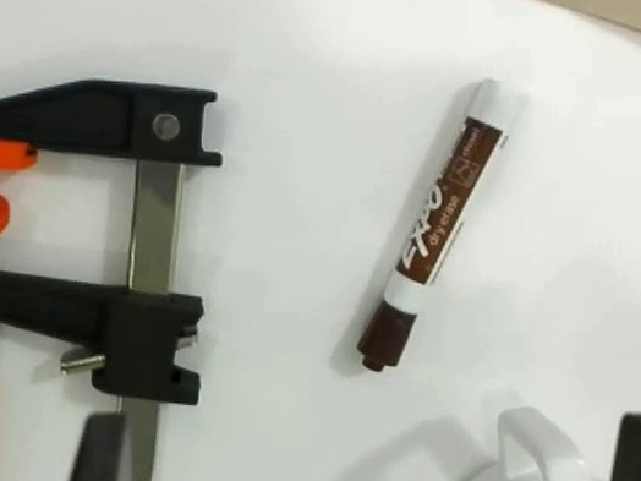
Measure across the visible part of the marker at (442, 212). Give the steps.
Actual size ≈ 11.6 cm
Edge pixels: (366, 366), (505, 87)
Size in pixels = √((505 - 366)² + (366 - 87)²) = 312 px
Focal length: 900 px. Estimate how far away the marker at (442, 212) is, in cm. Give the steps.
Distance from the camera = focal length × actual size / size in pixels = 900 × 11.6 / 312 = 33.5 cm
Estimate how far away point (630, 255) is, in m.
0.364
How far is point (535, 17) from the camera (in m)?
0.331
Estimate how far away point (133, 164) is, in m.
0.343
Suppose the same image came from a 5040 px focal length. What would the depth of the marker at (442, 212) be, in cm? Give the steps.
Distance from the camera = focal length × actual size / size in pixels = 5040 × 11.6 / 312 = 187.4 cm
